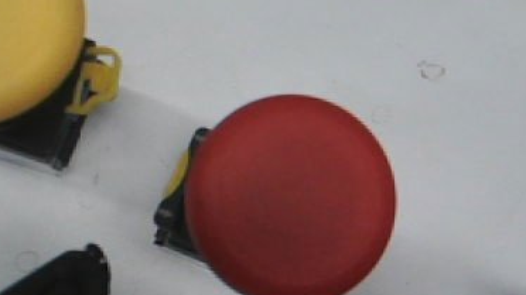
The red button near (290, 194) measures 3.8 centimeters across.
